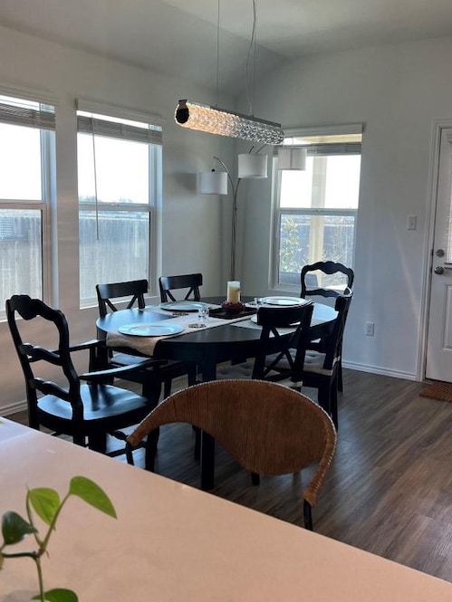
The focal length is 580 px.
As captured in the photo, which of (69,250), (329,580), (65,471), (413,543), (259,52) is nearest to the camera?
(329,580)

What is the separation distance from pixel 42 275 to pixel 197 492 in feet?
10.7

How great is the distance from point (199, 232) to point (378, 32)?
2.21 m

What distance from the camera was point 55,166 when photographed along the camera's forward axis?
3941mm

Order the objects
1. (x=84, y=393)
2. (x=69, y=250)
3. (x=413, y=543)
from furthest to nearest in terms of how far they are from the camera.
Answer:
(x=69, y=250) → (x=84, y=393) → (x=413, y=543)

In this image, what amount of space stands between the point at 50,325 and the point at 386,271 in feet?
8.74

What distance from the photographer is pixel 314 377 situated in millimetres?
3354

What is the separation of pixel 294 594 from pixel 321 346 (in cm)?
310

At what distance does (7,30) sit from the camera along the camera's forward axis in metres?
3.56

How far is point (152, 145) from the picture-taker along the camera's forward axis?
4730mm

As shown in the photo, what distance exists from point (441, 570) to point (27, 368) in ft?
6.18

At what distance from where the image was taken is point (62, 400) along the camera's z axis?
272 cm

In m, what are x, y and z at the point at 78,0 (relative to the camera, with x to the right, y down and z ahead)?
(-0.91, -1.86, 3.57)

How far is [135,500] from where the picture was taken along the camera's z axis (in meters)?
1.03

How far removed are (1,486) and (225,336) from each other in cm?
184

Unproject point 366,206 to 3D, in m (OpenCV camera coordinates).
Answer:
(1.18, -0.79, 4.82)

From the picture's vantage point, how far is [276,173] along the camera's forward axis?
17.7 ft

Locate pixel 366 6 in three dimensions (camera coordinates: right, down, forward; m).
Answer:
(0.94, -1.98, 3.80)

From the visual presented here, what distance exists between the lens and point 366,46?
4.62 meters

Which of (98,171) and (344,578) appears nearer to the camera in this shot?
(344,578)

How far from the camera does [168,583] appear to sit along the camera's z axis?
2.68ft

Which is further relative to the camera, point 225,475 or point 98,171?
point 98,171
